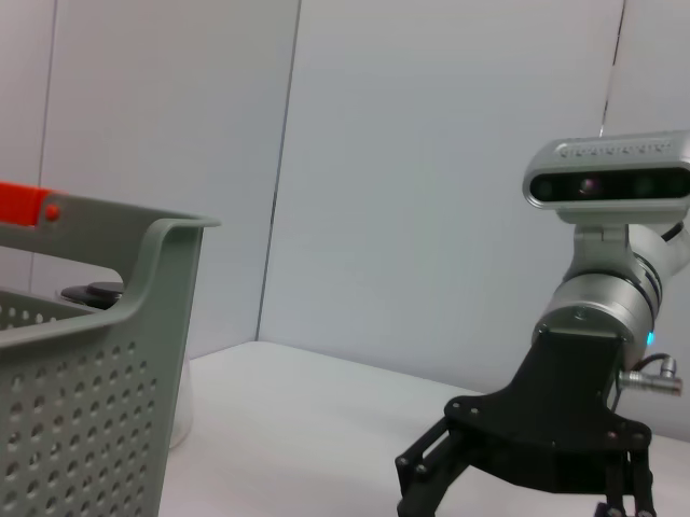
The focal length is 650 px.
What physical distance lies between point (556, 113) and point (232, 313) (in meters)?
0.45

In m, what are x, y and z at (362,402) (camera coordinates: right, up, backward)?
(0.026, -0.145, -0.686)

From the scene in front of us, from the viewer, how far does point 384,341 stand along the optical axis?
32.89 inches

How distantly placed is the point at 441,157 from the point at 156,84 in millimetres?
341

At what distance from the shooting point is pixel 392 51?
0.80 meters

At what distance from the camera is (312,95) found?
834 mm

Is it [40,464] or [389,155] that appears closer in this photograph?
[40,464]

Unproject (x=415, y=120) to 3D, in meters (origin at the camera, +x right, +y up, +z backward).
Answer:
(0.094, 0.174, -0.795)

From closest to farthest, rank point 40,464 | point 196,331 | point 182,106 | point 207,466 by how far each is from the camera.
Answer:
point 40,464, point 207,466, point 182,106, point 196,331

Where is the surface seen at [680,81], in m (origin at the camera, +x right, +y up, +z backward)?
(0.362, 0.193, -0.701)

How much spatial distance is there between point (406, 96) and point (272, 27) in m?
0.18

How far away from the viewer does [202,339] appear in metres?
0.77

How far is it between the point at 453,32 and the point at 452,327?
1.151 ft

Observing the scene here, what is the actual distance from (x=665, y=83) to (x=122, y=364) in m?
0.66

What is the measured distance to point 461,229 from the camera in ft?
2.59

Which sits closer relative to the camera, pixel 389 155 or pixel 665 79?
pixel 665 79

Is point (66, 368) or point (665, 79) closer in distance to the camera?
point (66, 368)

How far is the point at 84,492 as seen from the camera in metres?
0.26

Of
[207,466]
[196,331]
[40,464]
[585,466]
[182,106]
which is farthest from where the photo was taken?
[196,331]

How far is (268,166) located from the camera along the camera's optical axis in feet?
2.73

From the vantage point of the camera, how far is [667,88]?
70.6 cm

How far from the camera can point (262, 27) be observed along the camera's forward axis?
76.2cm

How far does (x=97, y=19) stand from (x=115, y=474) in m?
0.41
